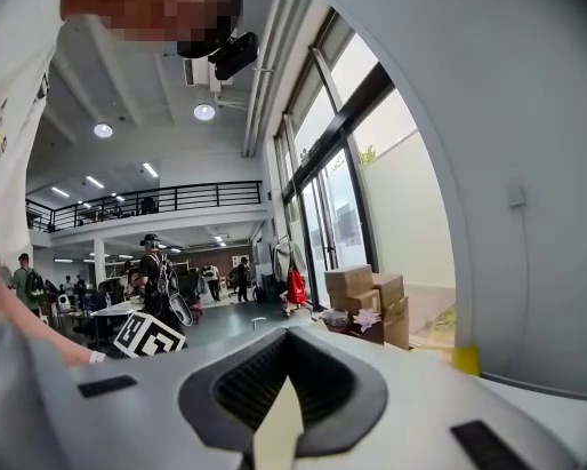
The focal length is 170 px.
Query: Which is nearer to the camera, would you say: pixel x=354, y=188 or pixel x=244, y=111?
Result: pixel x=354, y=188
Query: distance pixel x=182, y=112 and pixel x=232, y=121
A rough figure will do.
Result: 1.7 m
Query: What distance separates pixel x=182, y=112 from the camera? A rough figure will do.
Result: 4.3 m
Query: What's the distance to pixel x=311, y=194 from the camera position? A rough figure will do.
Result: 3.1 m
Query: How far away does pixel x=234, y=209 sit from the point where this was shot? A rough figure will do.
Result: 5.0 m
Query: quick q: pixel x=232, y=121 under 8 m from the cam? Reply YES or NO.
Result: YES
